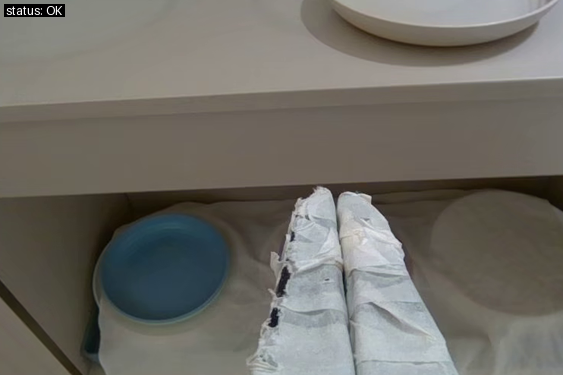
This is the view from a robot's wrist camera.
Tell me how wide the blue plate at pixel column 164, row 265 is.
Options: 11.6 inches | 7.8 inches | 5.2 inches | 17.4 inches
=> 7.8 inches
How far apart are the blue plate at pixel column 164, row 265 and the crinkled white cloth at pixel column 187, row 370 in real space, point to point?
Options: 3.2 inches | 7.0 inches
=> 7.0 inches
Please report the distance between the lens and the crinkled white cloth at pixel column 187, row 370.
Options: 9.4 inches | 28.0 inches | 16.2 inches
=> 28.0 inches
